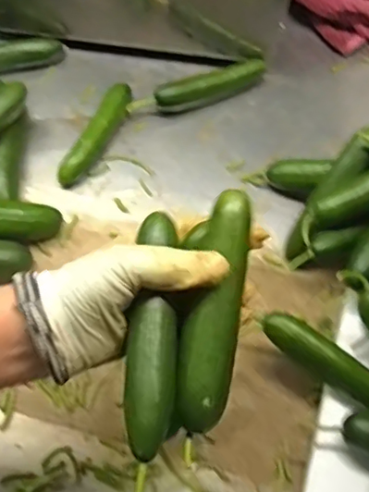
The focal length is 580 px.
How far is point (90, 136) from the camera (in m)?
0.58
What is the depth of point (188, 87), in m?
0.62
